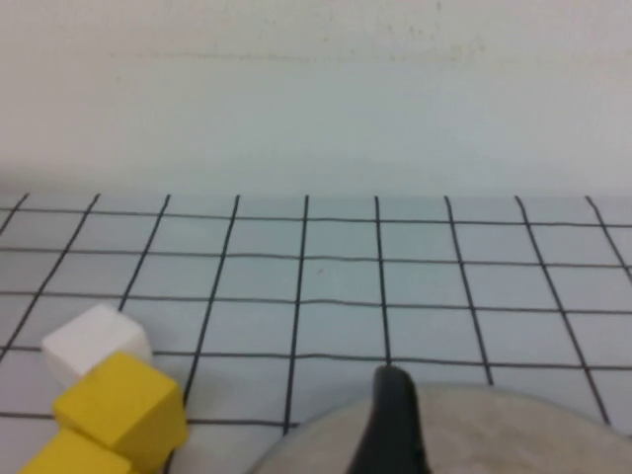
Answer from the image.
<question>camera to pixel (369, 359) distance pls
Reply in plain English.</question>
<answer>From the lens, pixel (369, 359) is about 30.2cm away.</answer>
<question>which of pixel (557, 22) and pixel (537, 442) does the camera see from farther away
Reply in plain English.</question>
<answer>Ranking pixel (557, 22) and pixel (537, 442) by depth, the farther comes out as pixel (557, 22).</answer>
<question>Camera-to-pixel (335, 189) range? Reply in plain English.</question>
<answer>Relative to the camera, pixel (335, 189) sits at a depth of 43.0cm.</answer>
